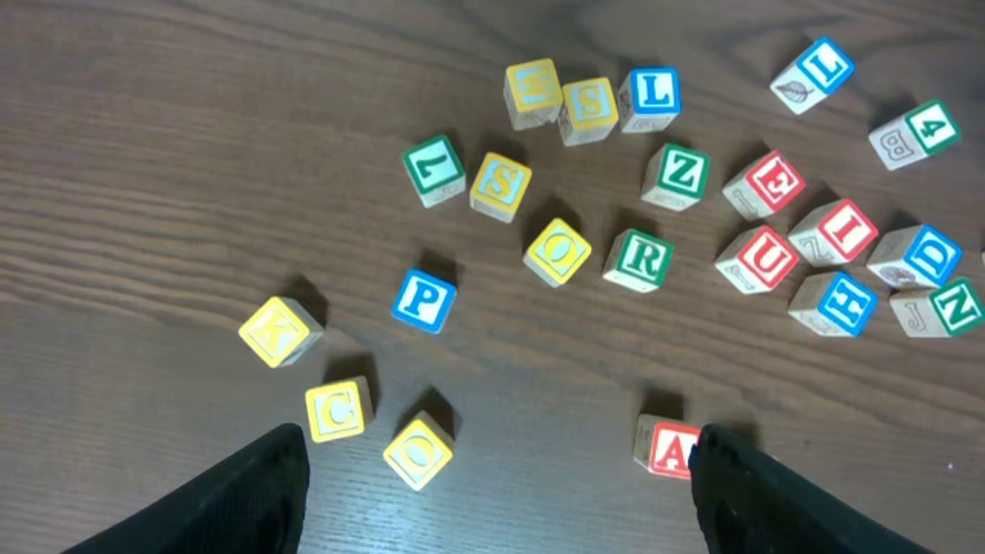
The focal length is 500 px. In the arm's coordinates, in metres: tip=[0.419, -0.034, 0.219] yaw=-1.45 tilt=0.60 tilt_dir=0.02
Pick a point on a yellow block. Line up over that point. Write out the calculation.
Yellow block: pixel (419, 451)
Where the gripper would land: (468, 378)
Gap right in the image: about -0.028 m
Gap up in the image: about -0.039 m
Image right, in the arm's axes = (cos(yaw), sin(yaw)) = (cos(-1.45), sin(-1.45)) = (0.121, -0.993)
Image up, in the arm's axes = (-sin(yaw), cos(yaw)) = (0.993, 0.121)
Move = gap right * image right + gap up * image up = -0.028 * (0.121, -0.993) + (-0.039) * (0.993, 0.121) = (-0.042, 0.023) m
Goal = tip + move = (0.419, -0.034) + (-0.042, 0.023) = (0.377, -0.011) m
Length of the move = sqrt((-0.042)^2 + 0.023^2) = 0.048 m
Lined up already (within 0.02 m)? 0.048 >= 0.02, so no
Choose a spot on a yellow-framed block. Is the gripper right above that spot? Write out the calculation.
Yellow-framed block: pixel (336, 400)
Where the gripper would land: (468, 378)
Gap right in the image: about -0.075 m
Gap up in the image: about -0.011 m
Image right, in the arm's axes = (cos(yaw), sin(yaw)) = (cos(-1.45), sin(-1.45)) = (0.121, -0.993)
Image up, in the arm's axes = (-sin(yaw), cos(yaw)) = (0.993, 0.121)
Move = gap right * image right + gap up * image up = -0.075 * (0.121, -0.993) + (-0.011) * (0.993, 0.121) = (-0.020, 0.073) m
Goal = tip + move = (0.419, -0.034) + (-0.020, 0.073) = (0.399, 0.039) m
Length of the move = sqrt((-0.020)^2 + 0.073^2) = 0.076 m
Lined up (within 0.02 m)? 0.076 >= 0.02, so no
